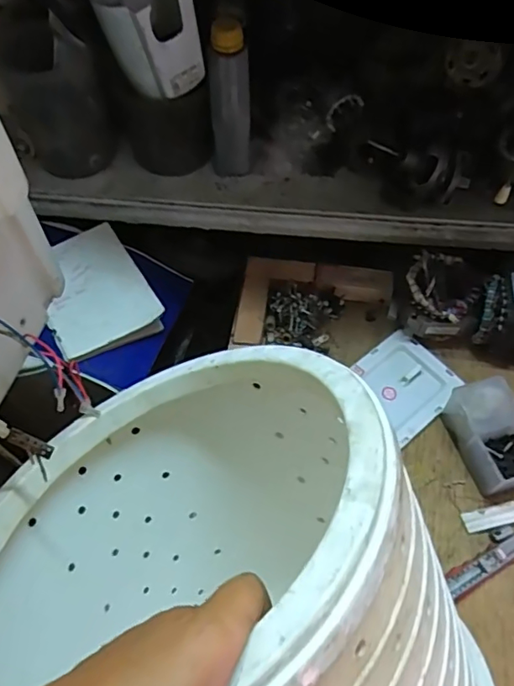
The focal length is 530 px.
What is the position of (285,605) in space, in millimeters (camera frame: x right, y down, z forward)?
(12, 110, 223)

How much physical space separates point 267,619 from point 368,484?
0.078 metres

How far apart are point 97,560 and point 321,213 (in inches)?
21.93

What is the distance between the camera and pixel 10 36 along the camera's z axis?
2.457 feet

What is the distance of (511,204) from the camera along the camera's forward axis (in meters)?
0.801

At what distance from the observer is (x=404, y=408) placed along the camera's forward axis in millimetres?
734

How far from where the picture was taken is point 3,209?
1.125ft

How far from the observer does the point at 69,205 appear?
83.8 centimetres

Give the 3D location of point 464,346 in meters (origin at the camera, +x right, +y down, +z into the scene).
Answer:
(0.302, 0.006, 0.775)

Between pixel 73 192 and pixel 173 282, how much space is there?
0.225 meters

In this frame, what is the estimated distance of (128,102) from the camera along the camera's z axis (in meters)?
0.828

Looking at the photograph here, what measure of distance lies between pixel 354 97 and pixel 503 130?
0.217 metres

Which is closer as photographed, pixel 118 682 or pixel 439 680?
pixel 118 682

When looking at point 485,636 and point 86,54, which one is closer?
point 485,636

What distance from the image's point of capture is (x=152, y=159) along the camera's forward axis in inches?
34.47

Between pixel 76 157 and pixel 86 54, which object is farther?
pixel 76 157

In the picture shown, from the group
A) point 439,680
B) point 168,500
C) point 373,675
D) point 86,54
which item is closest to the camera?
point 373,675

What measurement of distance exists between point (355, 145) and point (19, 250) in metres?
0.573

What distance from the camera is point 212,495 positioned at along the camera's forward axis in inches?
21.14

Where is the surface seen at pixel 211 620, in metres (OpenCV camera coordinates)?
(-0.018, 0.108, 0.207)

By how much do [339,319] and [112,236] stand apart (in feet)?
1.255

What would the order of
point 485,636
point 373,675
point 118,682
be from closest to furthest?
point 118,682, point 373,675, point 485,636

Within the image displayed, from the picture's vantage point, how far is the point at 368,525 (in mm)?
243
